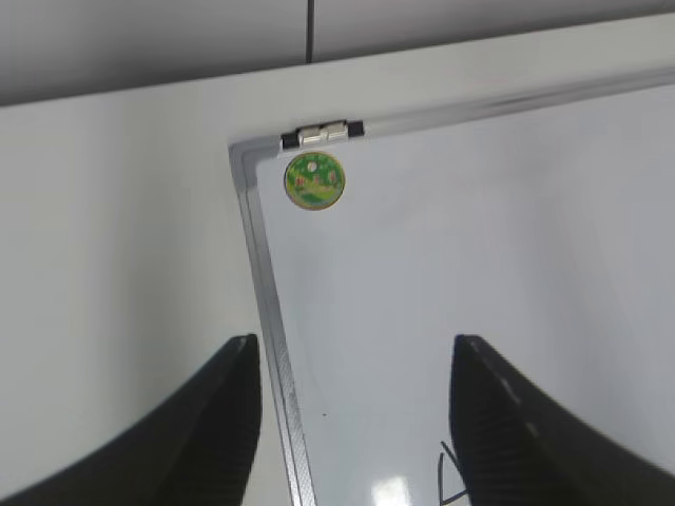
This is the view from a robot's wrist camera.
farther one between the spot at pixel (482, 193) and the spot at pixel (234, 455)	the spot at pixel (482, 193)
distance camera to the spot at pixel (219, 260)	44.6 centimeters
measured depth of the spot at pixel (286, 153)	46.7 centimeters
